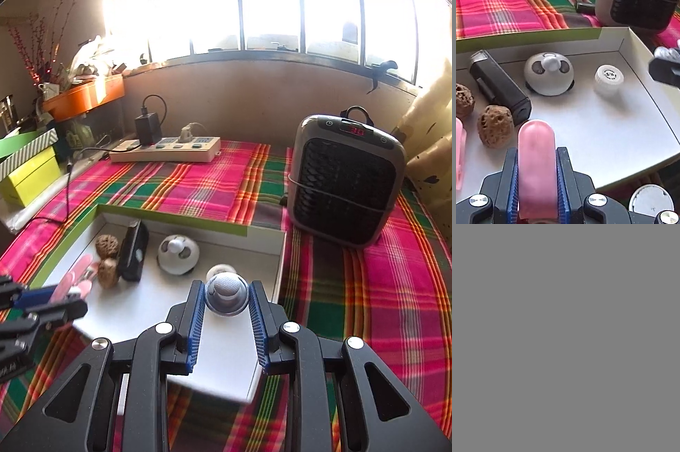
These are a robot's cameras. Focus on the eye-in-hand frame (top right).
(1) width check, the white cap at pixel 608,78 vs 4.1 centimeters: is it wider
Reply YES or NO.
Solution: NO
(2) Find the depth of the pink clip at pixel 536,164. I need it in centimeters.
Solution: ~10.3 centimeters
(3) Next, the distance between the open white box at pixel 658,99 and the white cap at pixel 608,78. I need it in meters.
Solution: ~0.060 meters
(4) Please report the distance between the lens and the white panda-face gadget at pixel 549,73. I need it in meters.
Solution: ~0.199 meters
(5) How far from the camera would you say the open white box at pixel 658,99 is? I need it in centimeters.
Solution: ~21.3 centimeters
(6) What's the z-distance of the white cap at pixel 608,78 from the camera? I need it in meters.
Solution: ~0.206 meters
